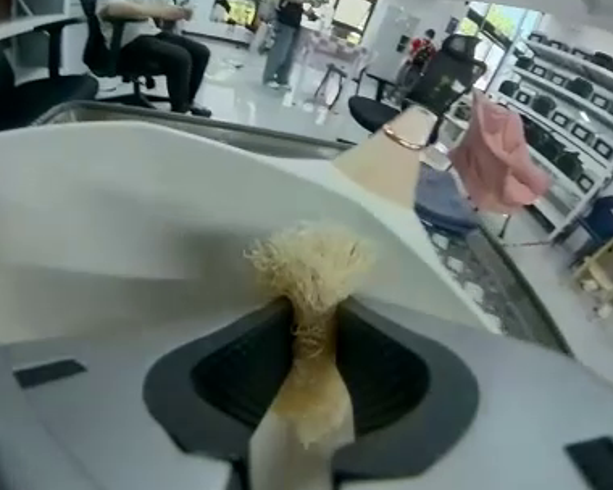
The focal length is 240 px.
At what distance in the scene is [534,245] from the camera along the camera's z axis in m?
1.798

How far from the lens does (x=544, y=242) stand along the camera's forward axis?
191.1 centimetres

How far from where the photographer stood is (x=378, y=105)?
146.8 centimetres

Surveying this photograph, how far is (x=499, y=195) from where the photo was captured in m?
1.261

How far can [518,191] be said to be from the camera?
1292mm

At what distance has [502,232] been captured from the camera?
5.411 feet

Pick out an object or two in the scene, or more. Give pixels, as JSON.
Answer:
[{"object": "scrubber", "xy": [312, 261]}]

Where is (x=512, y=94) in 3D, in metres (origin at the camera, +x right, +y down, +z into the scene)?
(2.768, -1.836, 2.190)

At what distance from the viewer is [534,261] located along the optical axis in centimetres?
160.5

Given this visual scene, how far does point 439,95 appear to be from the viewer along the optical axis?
1.193 m
